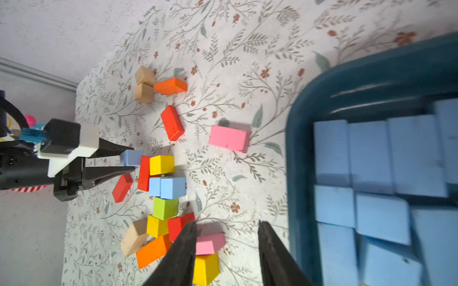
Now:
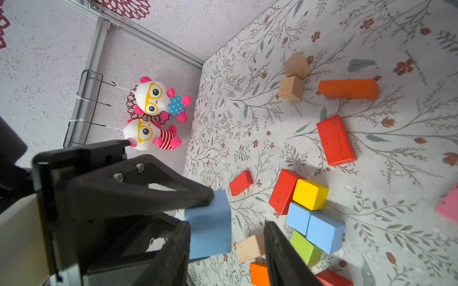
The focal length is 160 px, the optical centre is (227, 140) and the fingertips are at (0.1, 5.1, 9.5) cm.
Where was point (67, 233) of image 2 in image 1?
out of view
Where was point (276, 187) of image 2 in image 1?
[140, 172]
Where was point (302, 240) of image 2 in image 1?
[158, 200]
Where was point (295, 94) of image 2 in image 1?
[147, 96]
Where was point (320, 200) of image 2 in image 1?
[167, 166]
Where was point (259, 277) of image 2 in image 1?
[143, 256]
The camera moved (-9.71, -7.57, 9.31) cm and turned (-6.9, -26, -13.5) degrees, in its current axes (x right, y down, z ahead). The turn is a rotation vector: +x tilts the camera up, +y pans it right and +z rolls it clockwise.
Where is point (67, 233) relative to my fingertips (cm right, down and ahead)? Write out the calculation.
Match in image 1: out of view, so can't triangulate
Depth ≈ 9.7 cm
Right of the camera ≈ -9.7 cm
Down from the camera ≈ 5.3 cm
From the fingertips = (right, down, depth) - fingertips = (-9.7, 5.3, 9.7) - (0.1, 5.1, 9.5) = (-9.8, 0.2, 0.2) cm
Is that point where the fingertips would close? no
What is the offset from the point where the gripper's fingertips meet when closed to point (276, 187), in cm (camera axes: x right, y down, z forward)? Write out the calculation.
Match in image 1: (140, 172)
Lens distortion: small
Corrected for the turn = (140, 172) rotated by (6.9, 26, 13.5) degrees = (218, 139)
Shift in x = 218 - 276 = -58 px
Pixels from centre = 218 - 227 = -9 px
Depth = (focal length · move right - pixels from centre · move ahead) / shift = (160 · (-9.71) - (-9) · 9.31) / (-58) = (-1553.6 - (-83.79)) / (-58) = -1469.81 / (-58) = 25.3 cm
Right of the camera ≈ 7.7 cm
Down from the camera ≈ 7.0 cm
From the fingertips = (right, down, depth) - fingertips = (7.7, 7.0, 25.3) - (0.1, 5.1, 9.5) = (7.6, 1.9, 15.8) cm
Is that point where the fingertips would close? no
